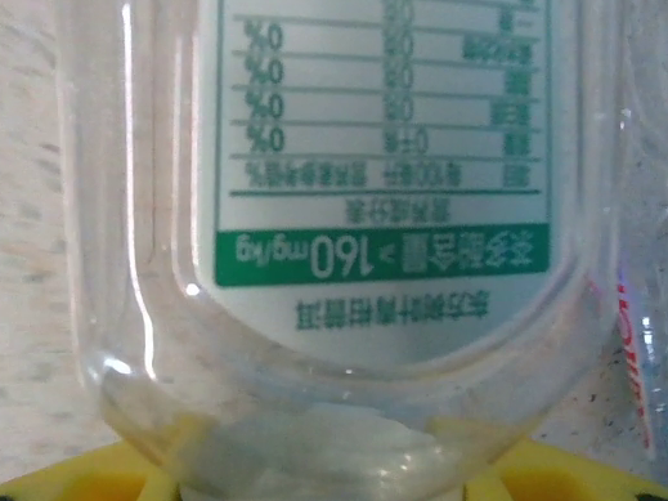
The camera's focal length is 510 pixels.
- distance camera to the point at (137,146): 11.1 cm
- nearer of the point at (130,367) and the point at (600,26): The point at (130,367)
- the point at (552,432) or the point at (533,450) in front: The point at (533,450)
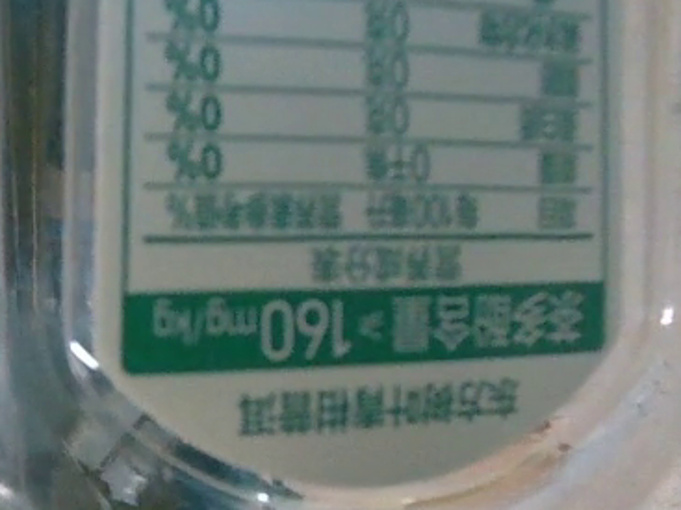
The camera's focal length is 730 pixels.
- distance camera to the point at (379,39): 6.0 cm
